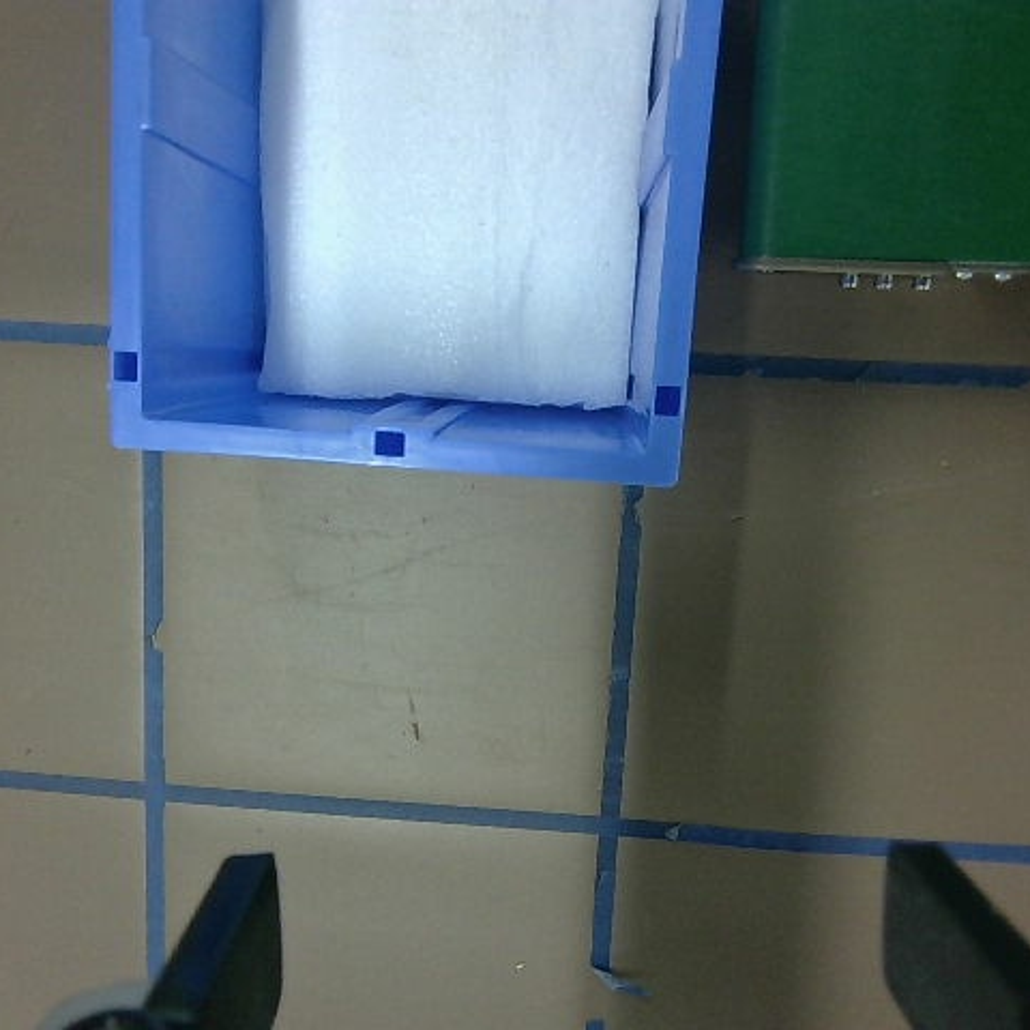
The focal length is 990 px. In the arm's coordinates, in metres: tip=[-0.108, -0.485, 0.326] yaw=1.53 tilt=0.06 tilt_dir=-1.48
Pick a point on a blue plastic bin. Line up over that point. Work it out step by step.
Blue plastic bin: at (187, 344)
Where the gripper would land: (569, 553)
Error right in the image ≈ -0.145 m
Error up in the image ≈ 0.101 m
Image right, in the arm's axes = (cos(yaw), sin(yaw)) = (cos(1.53), sin(1.53)) = (0.041, 0.999)
Image up, in the arm's axes = (-sin(yaw), cos(yaw)) = (-0.999, 0.041)
Move = error right × image right + error up × image up = -0.145 × (0.041, 0.999) + 0.101 × (-0.999, 0.041) = (-0.107, -0.141) m
Goal = tip + move = (-0.108, -0.485) + (-0.107, -0.141) = (-0.215, -0.626) m
Length of the move = √((-0.107)² + (-0.141)²) = 0.177 m
Lined up to begin with (within 0.02 m)? 0.177 ≥ 0.02, so no
